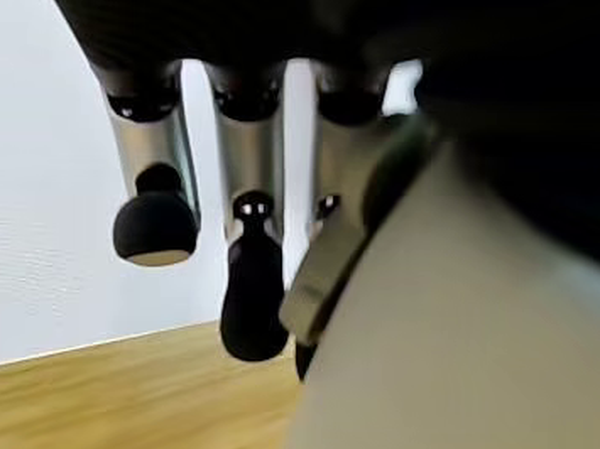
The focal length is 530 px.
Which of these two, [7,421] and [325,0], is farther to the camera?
[7,421]

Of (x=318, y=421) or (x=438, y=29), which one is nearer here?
(x=438, y=29)

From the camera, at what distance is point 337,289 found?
3.52 inches

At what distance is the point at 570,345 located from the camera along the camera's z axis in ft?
0.169

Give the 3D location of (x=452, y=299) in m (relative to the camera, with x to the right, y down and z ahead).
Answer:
(0.019, 0.009, 0.064)

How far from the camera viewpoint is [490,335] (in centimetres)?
5.9

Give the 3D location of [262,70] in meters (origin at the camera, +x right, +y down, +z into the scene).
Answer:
(-0.006, -0.026, 0.098)

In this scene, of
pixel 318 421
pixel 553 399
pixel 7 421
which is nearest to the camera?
pixel 553 399

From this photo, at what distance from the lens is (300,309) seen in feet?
0.310

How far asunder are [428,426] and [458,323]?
1.4cm

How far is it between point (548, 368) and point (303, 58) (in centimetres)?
5.9

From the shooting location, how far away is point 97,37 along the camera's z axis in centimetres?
8.5

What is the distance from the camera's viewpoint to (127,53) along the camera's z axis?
0.087 meters

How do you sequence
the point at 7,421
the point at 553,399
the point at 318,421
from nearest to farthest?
the point at 553,399, the point at 318,421, the point at 7,421

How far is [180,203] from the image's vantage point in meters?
0.134

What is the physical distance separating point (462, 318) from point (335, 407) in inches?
1.15

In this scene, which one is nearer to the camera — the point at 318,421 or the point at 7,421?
the point at 318,421

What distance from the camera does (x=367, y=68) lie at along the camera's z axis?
0.297 feet

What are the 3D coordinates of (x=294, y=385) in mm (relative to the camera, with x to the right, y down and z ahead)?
(-1, 49, 156)

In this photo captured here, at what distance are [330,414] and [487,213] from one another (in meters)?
0.041

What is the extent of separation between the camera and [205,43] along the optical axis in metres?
0.080

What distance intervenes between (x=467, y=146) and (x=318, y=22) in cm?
2.6

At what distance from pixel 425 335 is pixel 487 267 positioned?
0.49 inches
